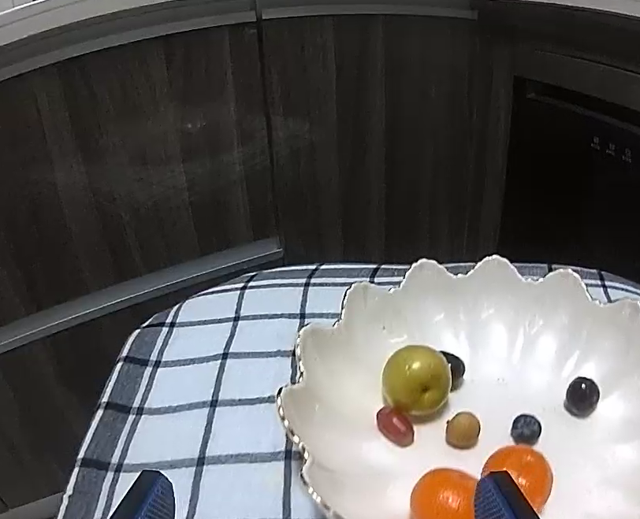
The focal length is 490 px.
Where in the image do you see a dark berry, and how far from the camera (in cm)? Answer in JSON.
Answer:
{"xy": [454, 368], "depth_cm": 33.9}

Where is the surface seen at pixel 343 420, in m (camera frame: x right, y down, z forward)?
(0.015, 0.104, 0.303)

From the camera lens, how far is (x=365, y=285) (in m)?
0.362

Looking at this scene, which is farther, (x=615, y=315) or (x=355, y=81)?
(x=355, y=81)

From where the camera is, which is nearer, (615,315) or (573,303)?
(615,315)

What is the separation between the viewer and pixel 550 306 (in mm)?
362

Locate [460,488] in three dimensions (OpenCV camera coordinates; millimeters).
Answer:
(75, 118, 225)

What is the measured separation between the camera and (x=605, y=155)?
0.594 m

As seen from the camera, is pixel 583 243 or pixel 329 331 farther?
pixel 583 243

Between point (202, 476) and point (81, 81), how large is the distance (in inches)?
17.97

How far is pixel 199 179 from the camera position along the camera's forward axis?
0.616m

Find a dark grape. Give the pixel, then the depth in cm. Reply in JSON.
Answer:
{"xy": [582, 396], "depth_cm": 30.3}

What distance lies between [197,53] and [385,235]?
41.7 cm

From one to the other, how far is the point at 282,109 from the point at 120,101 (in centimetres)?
21.0

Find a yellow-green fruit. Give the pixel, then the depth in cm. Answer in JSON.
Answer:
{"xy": [414, 379], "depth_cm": 30.4}

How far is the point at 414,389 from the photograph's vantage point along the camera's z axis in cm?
30.4

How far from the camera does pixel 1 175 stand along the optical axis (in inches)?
19.14

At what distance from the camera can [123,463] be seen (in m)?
0.298

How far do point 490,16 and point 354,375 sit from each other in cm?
65.9

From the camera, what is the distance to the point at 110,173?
55.6 cm

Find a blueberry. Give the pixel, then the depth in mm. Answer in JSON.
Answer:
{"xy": [525, 428], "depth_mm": 288}

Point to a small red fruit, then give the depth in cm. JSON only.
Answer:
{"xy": [395, 426], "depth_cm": 30.1}
